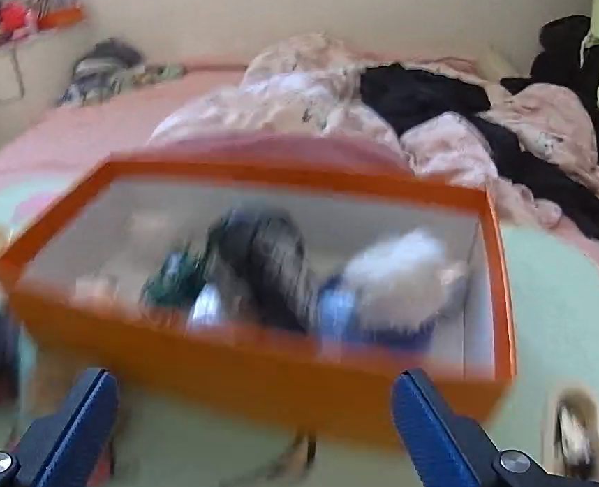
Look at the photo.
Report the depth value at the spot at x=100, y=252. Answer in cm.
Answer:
Depth: 25 centimetres.
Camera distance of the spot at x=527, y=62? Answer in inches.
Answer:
The camera is 44 inches from the spot at x=527, y=62.
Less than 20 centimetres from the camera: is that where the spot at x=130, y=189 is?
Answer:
No
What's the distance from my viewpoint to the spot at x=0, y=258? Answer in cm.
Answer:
Looks like 18 centimetres.
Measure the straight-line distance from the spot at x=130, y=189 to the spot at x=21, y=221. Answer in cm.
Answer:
Somewhere around 15 centimetres.
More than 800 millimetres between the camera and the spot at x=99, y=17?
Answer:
Yes
